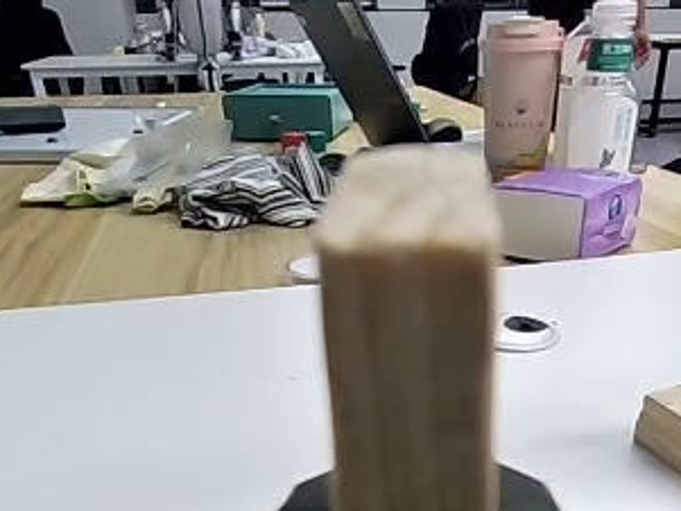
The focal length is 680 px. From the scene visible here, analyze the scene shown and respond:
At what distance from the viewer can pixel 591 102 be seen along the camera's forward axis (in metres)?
0.688

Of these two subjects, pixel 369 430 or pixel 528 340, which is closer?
pixel 369 430

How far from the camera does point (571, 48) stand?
0.704 m

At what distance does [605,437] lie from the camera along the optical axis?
30.5cm

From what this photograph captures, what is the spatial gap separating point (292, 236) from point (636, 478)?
496 mm

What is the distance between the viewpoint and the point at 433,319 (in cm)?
5.1

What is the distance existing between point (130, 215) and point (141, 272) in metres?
0.206

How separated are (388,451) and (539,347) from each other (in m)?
0.363

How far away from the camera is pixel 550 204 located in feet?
2.000

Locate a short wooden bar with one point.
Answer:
(403,304)

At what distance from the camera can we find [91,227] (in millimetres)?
769

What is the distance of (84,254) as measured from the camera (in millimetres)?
677

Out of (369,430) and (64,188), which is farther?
(64,188)

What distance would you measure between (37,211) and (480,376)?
87.0 centimetres

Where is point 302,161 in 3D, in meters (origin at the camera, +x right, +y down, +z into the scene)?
(-0.042, -0.104, 0.846)

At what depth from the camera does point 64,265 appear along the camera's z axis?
64.8 centimetres

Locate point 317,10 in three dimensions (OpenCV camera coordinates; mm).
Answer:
(-23, -281, 910)
